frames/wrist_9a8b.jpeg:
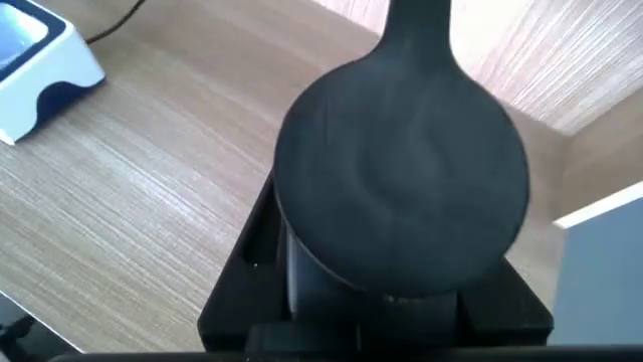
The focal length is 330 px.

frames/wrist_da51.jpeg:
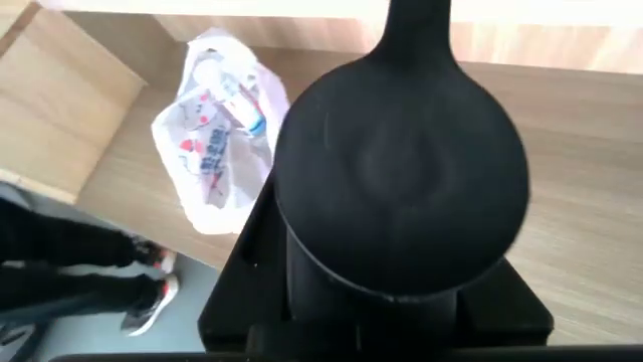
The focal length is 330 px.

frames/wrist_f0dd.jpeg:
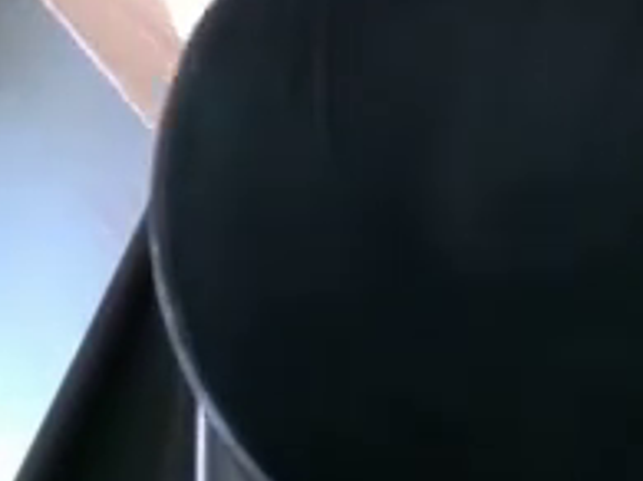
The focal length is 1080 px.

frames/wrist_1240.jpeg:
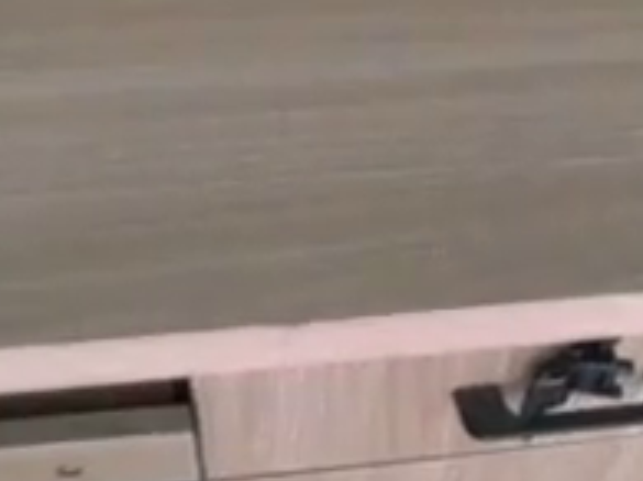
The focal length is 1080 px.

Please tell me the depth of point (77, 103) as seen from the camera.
44.8 cm
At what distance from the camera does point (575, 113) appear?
46.7 cm
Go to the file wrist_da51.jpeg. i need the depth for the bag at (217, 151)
68.6 cm
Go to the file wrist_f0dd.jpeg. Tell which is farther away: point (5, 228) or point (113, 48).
Point (5, 228)
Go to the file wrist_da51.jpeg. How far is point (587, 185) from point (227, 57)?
60.1 cm
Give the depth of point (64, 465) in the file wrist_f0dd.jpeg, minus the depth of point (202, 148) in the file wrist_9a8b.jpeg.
-26.1 cm
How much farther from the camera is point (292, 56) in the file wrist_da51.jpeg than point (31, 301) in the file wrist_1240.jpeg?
33.5 cm
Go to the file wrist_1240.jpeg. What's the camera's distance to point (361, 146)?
44.8 cm
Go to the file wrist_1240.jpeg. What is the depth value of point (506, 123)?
46.1 cm
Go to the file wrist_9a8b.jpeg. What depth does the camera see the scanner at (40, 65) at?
29.7 cm
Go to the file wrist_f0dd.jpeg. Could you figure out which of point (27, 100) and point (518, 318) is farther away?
Point (27, 100)
